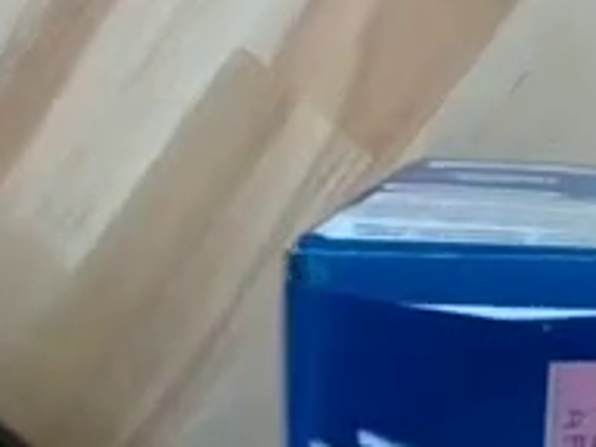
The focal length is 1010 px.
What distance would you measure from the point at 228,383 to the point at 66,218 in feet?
0.180

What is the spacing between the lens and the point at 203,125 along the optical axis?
0.237m

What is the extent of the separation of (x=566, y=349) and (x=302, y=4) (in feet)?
0.478

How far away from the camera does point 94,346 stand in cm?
25.1

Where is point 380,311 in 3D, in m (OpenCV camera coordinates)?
(0.008, 0.009, 0.101)

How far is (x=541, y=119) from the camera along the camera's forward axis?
0.719 feet

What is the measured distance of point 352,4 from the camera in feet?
0.738

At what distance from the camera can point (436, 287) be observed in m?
0.100

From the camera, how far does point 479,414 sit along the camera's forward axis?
0.100 m

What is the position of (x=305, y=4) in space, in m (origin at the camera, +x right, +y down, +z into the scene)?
(0.003, -0.048, 0.227)

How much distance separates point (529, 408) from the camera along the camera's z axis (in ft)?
0.323

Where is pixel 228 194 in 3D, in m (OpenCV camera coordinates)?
(-0.015, -0.006, 0.238)

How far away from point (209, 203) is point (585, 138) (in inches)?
3.42

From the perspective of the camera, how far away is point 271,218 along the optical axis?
23.6 centimetres

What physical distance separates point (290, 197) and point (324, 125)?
18 mm

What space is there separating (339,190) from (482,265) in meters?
0.132

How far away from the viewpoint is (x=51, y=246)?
0.249 meters
